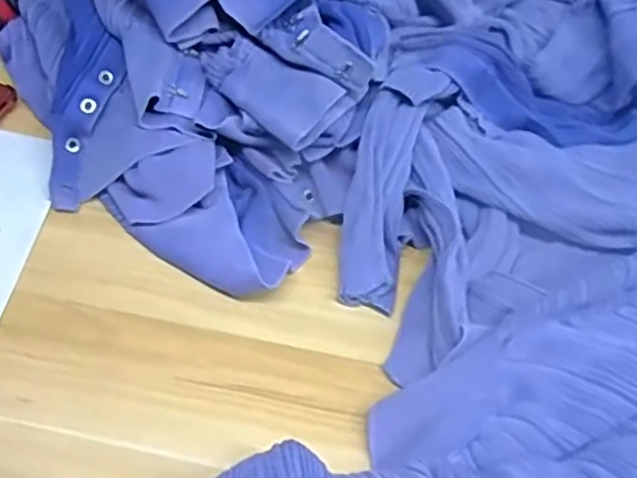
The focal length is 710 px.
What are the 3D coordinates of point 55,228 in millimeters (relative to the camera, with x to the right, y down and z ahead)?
(-197, -7, 509)

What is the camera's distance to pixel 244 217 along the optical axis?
1.750ft

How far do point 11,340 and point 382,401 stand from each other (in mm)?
245

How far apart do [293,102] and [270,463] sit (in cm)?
26.5

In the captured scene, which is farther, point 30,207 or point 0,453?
point 30,207

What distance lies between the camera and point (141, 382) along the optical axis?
1.512 feet

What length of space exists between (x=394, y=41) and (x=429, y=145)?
0.362ft

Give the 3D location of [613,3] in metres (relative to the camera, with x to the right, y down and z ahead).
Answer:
(0.252, -0.207, 0.664)

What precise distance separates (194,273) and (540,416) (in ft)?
0.779

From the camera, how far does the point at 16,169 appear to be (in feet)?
1.723

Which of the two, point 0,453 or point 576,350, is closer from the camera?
point 0,453

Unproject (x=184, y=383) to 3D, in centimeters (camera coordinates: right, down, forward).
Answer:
(-9.0, 9.6, 46.9)

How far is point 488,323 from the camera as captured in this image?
19.59 inches

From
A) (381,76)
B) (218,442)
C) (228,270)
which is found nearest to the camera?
(218,442)

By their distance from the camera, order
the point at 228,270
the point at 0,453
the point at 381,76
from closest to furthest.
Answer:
the point at 0,453 → the point at 228,270 → the point at 381,76

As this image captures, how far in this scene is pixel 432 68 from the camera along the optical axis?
0.574 meters

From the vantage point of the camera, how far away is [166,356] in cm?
47.6

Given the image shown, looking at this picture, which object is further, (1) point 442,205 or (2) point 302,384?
(1) point 442,205

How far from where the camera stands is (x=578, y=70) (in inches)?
25.14

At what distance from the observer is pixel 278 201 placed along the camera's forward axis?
54.0 centimetres

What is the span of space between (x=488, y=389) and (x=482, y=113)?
0.236 meters

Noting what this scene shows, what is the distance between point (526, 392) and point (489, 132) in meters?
0.226

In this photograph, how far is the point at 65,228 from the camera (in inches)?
20.13
